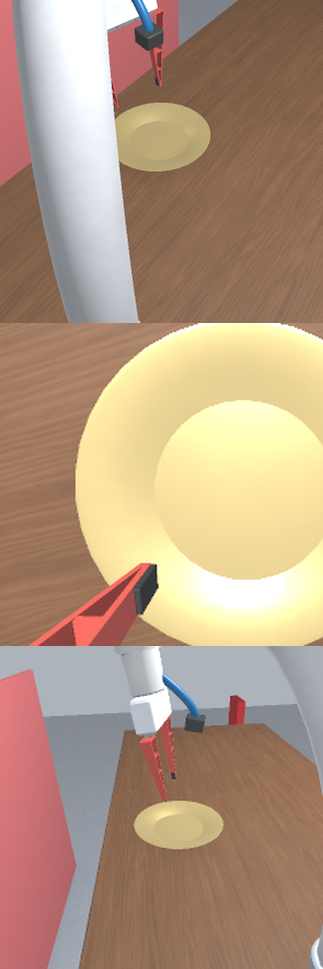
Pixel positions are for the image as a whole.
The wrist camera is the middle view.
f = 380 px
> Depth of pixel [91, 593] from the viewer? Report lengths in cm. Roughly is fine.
Looks like 28 cm.
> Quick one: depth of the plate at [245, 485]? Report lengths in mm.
Roughly 226 mm from the viewpoint.
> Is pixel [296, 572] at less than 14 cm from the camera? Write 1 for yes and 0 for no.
0
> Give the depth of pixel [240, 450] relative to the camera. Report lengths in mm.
224 mm, roughly.
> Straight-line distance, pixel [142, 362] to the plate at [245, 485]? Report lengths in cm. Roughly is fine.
About 9 cm.
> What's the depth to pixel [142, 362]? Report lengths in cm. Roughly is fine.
It's 22 cm away.
